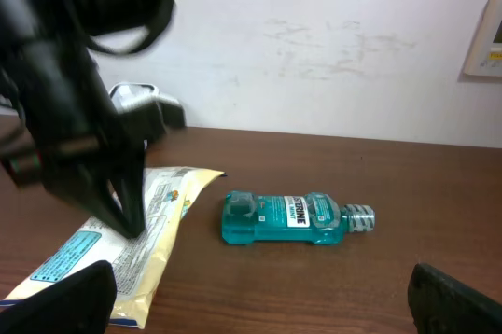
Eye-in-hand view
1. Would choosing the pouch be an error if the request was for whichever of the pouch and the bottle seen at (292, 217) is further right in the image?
yes
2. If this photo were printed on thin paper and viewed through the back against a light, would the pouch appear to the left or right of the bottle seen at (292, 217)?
right
